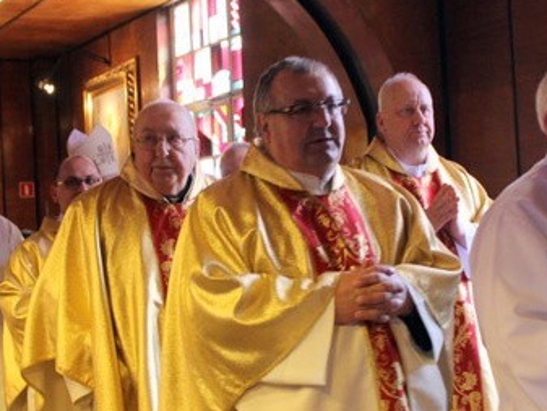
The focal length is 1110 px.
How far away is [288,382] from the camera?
2738 mm

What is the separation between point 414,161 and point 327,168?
4.95ft

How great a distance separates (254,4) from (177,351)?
4791 mm

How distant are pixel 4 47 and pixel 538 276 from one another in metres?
12.1

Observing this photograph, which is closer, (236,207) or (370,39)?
(236,207)

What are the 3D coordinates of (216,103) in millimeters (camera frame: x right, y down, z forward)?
(-566, -1015, 11159)

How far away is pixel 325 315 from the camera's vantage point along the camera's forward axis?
2.72 m

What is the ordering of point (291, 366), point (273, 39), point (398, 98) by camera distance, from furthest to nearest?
point (273, 39)
point (398, 98)
point (291, 366)

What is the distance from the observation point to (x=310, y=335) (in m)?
2.72

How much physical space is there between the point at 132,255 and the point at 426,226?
3.42 feet

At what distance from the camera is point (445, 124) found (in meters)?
6.40

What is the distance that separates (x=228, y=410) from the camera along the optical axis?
283 centimetres

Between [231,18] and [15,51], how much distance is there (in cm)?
443

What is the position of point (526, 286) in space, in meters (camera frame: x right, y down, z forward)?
(0.59, 0.19, 2.59)

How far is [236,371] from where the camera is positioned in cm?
280

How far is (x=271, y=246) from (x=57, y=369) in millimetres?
1157

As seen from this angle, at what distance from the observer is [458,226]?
13.9 ft

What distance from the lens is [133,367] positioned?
142 inches

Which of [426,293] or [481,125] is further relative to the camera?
[481,125]

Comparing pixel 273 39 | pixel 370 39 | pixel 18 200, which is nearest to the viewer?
pixel 370 39

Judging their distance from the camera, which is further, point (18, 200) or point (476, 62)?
point (18, 200)

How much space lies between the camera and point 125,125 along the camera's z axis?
12.8 metres

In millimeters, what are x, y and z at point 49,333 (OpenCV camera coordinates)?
(-797, 456, 3942)
